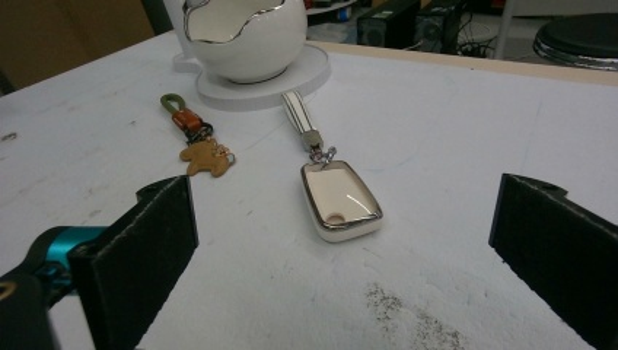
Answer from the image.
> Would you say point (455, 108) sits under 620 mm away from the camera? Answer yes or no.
yes
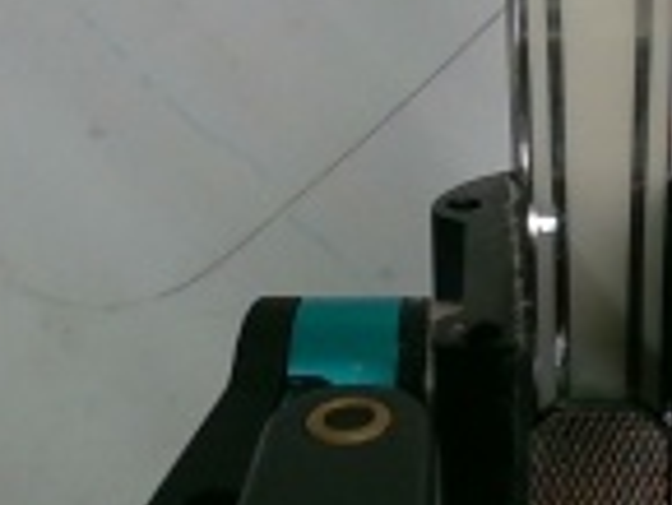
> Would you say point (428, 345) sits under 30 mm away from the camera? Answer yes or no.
no
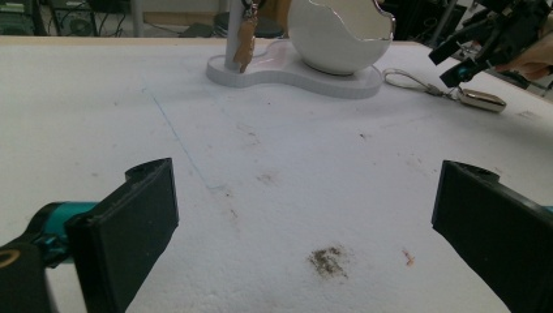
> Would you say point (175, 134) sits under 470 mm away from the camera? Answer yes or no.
yes
